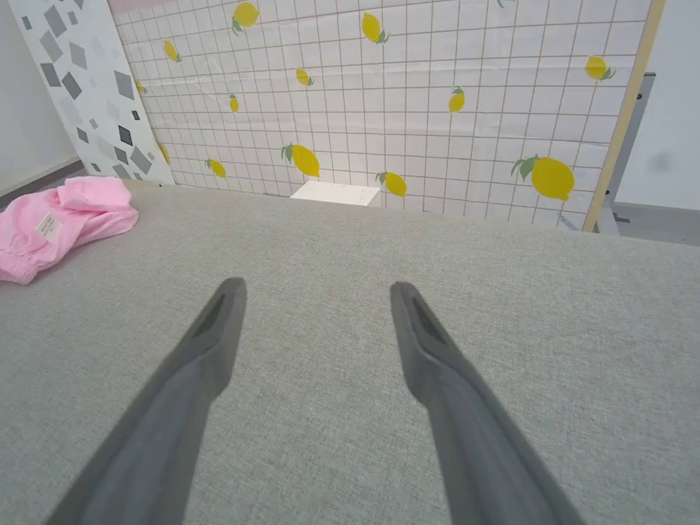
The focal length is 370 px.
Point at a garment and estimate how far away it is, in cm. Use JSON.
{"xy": [85, 211], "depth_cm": 43.8}
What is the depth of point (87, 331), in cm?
30.9
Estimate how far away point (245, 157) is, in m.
1.109
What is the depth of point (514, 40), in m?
0.649
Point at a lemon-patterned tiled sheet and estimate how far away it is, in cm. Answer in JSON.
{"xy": [438, 94], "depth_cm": 76.1}
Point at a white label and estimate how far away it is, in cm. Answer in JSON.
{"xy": [48, 226], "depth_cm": 40.4}
